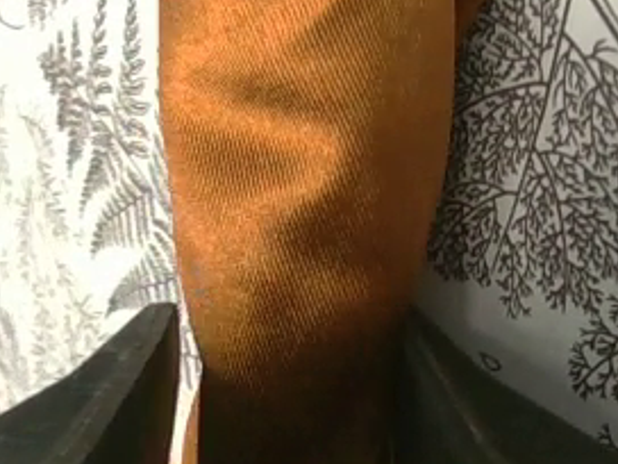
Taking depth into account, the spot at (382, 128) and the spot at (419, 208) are 1.5 centimeters apart.
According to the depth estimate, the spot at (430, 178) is 12.8 centimeters from the camera.
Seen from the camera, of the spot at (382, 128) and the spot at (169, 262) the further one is the spot at (169, 262).
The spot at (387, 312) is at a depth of 12.9 centimeters.
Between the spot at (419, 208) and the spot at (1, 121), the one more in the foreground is the spot at (419, 208).
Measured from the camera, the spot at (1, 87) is 30.3 centimeters away.
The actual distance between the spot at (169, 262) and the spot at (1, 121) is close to 12.2 centimeters.
